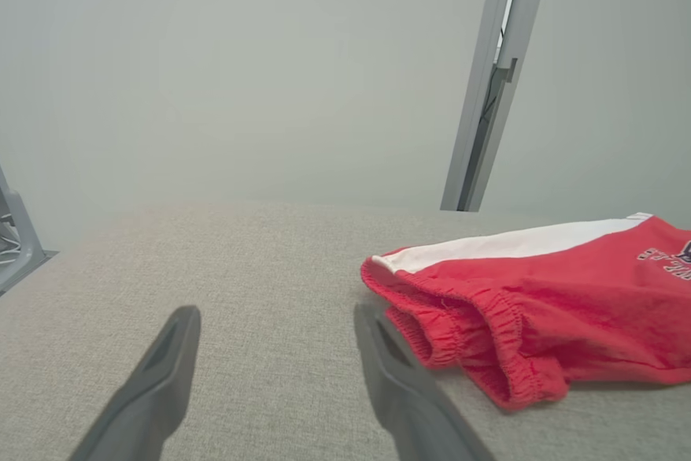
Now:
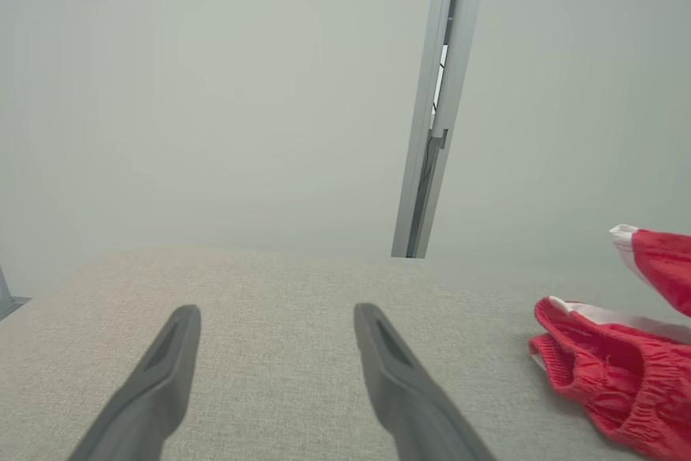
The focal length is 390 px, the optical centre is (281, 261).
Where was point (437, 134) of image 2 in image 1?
[503, 64]
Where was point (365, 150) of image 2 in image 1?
[413, 89]
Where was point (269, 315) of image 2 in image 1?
[306, 281]
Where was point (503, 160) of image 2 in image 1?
[576, 99]
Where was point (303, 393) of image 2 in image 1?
[348, 378]
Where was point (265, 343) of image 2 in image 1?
[302, 314]
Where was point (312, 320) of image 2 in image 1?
[356, 287]
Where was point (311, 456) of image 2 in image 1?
[360, 459]
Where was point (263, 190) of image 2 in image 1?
[296, 136]
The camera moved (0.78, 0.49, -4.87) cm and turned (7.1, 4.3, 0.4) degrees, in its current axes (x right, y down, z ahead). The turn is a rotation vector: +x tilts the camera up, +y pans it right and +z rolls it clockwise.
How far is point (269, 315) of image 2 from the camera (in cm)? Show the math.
Same point in image 1: (306, 281)
Lens distortion: small
With the camera's turn undone = (306, 281) rotated by (-7.1, -4.3, -0.4) degrees = (277, 330)
Disparity in y = 330 - 315 = 15 px
Pixels from centre = 330 - 261 = 69 px
Depth = (focal length · move down - pixels from centre · move ahead) / disparity = (390 · 0.49 - 69 · (-4.87)) / 15 = (191.1 - (-336.03)) / 15 = 527.13 / 15 = 35.1 cm
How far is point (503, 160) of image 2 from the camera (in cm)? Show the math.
Same point in image 1: (576, 99)
Lens distortion: too large to triangulate
Depth by eye ≈ 67.8 cm
